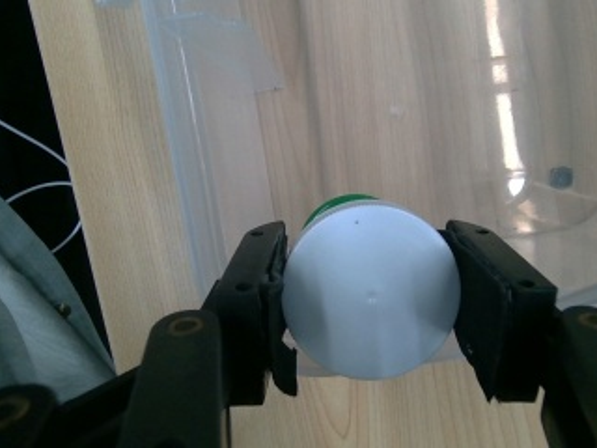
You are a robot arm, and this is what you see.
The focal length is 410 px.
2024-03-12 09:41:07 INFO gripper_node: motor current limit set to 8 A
<question>Is the camera closer to the spot at [90, 243] than to the bottle at pixel [370, 288]? True or false?</question>
<answer>False</answer>
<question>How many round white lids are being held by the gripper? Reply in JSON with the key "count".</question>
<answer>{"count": 1}</answer>
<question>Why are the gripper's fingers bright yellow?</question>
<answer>They aren't yellow; they're black.</answer>
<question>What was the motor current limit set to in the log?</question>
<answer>8 A</answer>
<question>Looking at this photo, what's the depth of the spot at [202, 234]?</question>
<answer>It's about 0.216 m away.</answer>
<question>Could you estimate how far the spot at [174, 234] is from the camera?</question>
<answer>I'd say 0.217 m.</answer>
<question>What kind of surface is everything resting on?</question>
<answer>It is a light-coloured wood-grain surface, like a tabletop.</answer>
